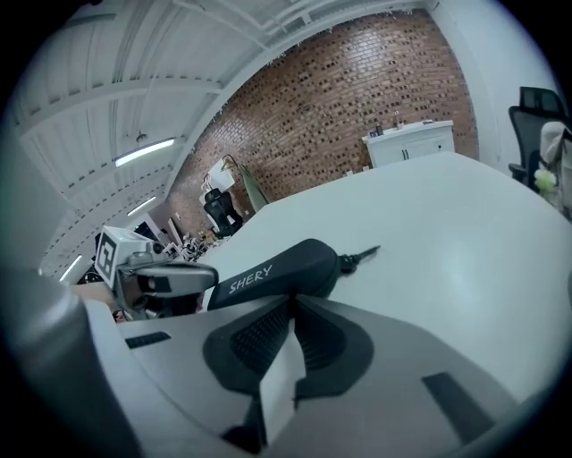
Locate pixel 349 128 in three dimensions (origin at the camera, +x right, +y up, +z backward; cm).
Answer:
(79.7, 132.5, -143.3)

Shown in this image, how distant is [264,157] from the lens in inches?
84.00

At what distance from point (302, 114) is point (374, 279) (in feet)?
7.104

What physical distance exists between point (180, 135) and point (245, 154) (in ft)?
6.370

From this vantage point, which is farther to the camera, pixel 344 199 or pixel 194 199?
pixel 194 199

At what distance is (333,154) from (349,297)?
204.0cm

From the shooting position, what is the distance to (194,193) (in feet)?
11.352

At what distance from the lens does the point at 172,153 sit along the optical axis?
8.872 ft

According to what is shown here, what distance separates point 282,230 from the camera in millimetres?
347

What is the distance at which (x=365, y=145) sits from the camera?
148.3 centimetres

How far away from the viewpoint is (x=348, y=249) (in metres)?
0.186

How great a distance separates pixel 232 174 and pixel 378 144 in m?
2.123

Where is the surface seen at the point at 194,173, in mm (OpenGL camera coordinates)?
(-2468, 1490, -2972)

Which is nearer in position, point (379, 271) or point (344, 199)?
point (379, 271)

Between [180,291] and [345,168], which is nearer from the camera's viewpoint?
[180,291]

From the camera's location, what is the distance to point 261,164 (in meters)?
2.220

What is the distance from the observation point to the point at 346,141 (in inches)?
61.16
